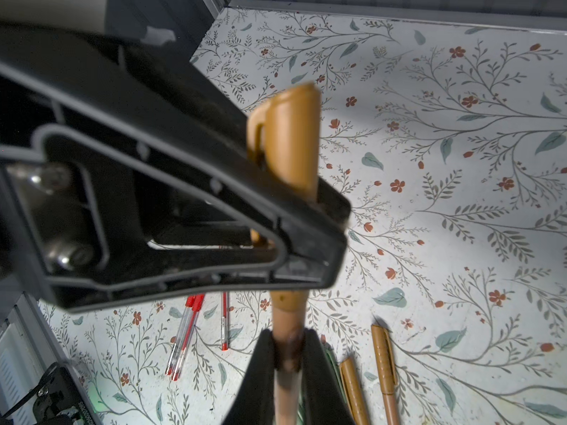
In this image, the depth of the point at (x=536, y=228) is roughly 230 mm.
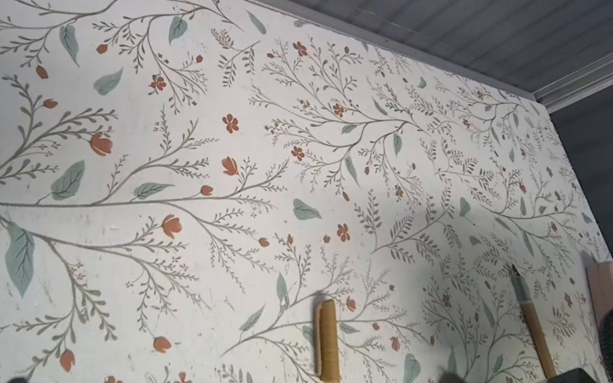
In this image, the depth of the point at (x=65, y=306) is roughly 217 mm.
